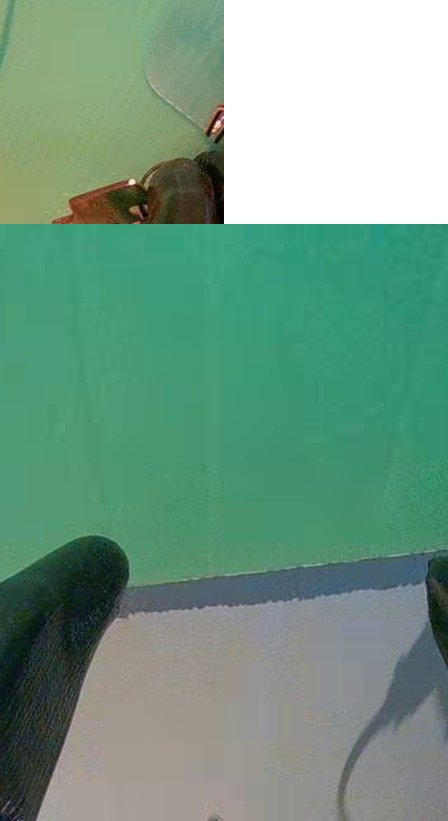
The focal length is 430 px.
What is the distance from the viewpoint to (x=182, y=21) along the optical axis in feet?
0.338

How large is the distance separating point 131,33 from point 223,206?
0.168ft

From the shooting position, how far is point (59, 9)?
4.66 inches

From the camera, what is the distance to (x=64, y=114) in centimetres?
12.5

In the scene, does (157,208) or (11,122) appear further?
(11,122)

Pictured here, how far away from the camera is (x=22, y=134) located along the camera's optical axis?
0.134 m

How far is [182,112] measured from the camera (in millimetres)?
108

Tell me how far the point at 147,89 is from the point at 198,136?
1.8 centimetres

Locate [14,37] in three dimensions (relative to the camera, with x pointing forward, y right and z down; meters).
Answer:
(0.128, -0.027, -0.021)

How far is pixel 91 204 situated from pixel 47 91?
3.5cm

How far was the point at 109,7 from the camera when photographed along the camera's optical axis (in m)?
0.111

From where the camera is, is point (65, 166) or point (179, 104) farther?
point (65, 166)

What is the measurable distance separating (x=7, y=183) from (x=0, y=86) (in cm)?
3.1

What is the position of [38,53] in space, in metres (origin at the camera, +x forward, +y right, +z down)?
(0.125, -0.020, -0.016)

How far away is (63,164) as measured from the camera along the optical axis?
12.9 centimetres

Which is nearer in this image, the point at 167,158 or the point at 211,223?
the point at 211,223

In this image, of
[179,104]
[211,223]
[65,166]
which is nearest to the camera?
[211,223]

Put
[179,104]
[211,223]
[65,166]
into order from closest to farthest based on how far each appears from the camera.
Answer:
[211,223] → [179,104] → [65,166]

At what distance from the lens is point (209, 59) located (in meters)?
0.102

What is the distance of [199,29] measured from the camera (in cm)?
10.2

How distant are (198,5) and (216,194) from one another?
44 millimetres

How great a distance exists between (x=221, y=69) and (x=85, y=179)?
2.06 inches

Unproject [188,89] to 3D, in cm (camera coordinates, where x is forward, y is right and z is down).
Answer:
(10.6, 1.9, -0.6)
